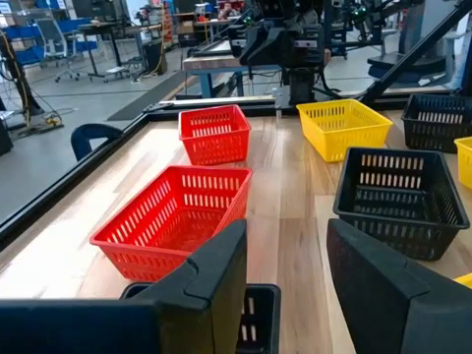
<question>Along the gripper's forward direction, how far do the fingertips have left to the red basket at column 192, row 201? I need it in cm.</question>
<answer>27.9cm</answer>
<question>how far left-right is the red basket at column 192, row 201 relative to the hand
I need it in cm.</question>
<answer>10.2cm left</answer>
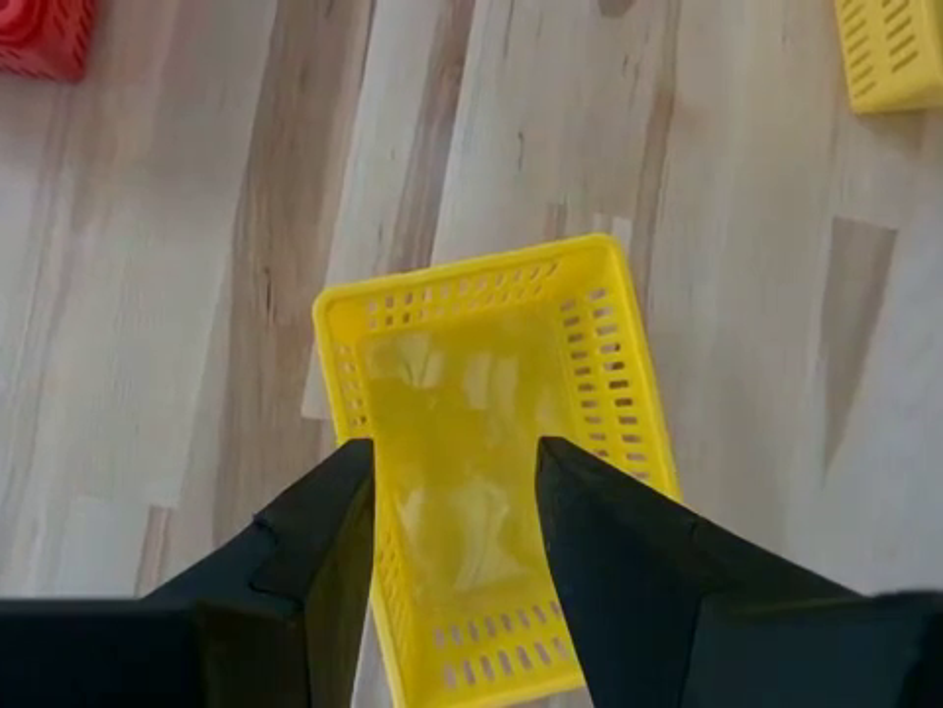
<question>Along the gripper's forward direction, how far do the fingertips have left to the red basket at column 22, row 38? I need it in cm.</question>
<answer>14.4cm</answer>
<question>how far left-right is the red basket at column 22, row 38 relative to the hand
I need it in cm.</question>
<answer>14.2cm left</answer>
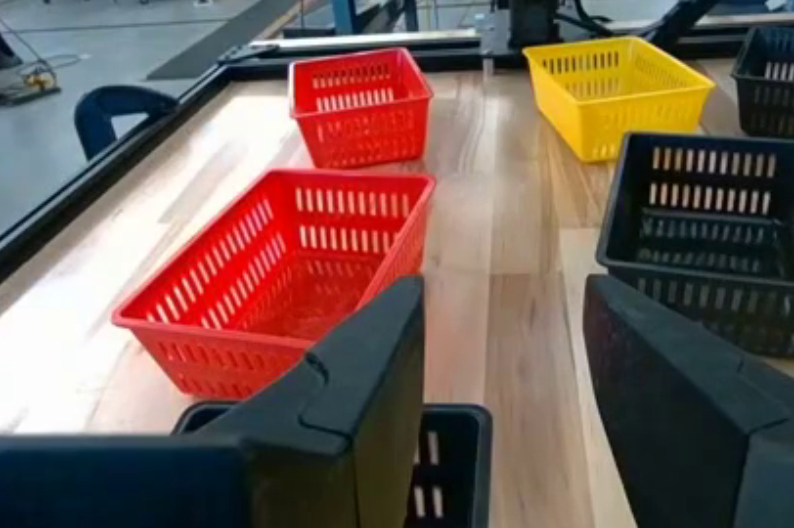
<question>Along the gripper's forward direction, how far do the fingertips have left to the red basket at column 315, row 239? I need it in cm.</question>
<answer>27.9cm</answer>
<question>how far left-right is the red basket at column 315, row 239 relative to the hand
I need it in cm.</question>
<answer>10.2cm left</answer>
